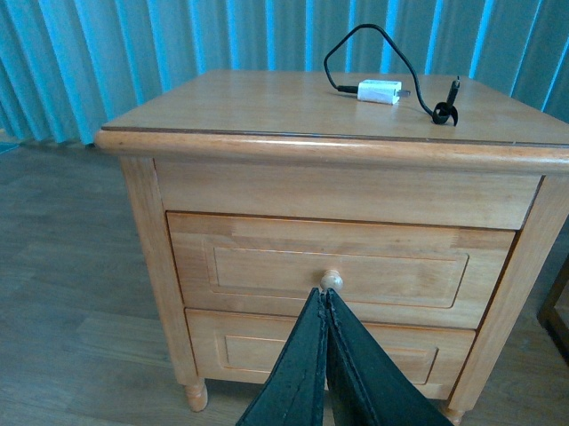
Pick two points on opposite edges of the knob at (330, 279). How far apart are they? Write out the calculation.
Real size ≈ 2.4 cm
Edges: (321, 279), (343, 281)
Apparent size = sqrt((343 - 321)^2 + (281 - 279)^2) = 22 px
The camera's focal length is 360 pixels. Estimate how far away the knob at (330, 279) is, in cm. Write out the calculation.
Distance from the camera = focal length * real size / apparent size = 360 * 2.4 / 22 = 39.3 cm
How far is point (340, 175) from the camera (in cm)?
33.5
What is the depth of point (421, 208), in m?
0.346
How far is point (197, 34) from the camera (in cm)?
134.6
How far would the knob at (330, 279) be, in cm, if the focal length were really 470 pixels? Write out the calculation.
Distance from the camera = focal length * real size / apparent size = 470 * 2.4 / 22 = 51.3 cm
